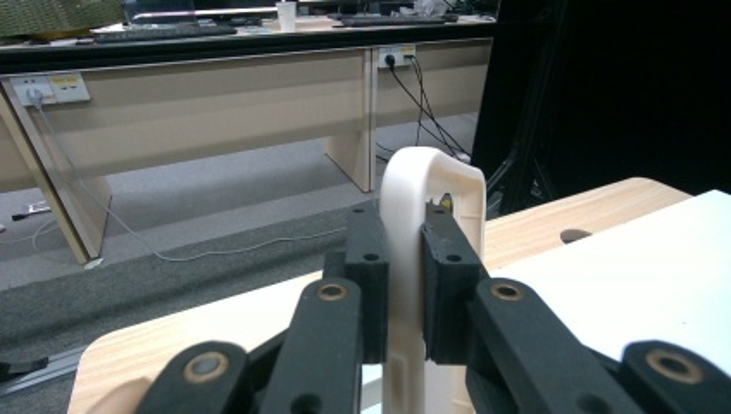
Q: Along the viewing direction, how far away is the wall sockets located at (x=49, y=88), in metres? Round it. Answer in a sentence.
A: Measured from the camera, the wall sockets located at (x=49, y=88) is 1.09 m away.
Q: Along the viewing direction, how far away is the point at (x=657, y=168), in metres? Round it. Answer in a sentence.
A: Measured from the camera, the point at (x=657, y=168) is 1.04 m away.
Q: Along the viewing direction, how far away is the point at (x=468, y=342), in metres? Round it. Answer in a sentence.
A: Measured from the camera, the point at (x=468, y=342) is 0.08 m away.
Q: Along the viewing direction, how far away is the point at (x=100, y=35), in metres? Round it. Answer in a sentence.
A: Measured from the camera, the point at (x=100, y=35) is 1.15 m away.
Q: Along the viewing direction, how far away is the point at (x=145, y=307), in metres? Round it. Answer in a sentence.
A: Measured from the camera, the point at (x=145, y=307) is 1.20 m away.
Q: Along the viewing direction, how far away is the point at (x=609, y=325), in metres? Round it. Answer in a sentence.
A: Measured from the camera, the point at (x=609, y=325) is 0.33 m away.
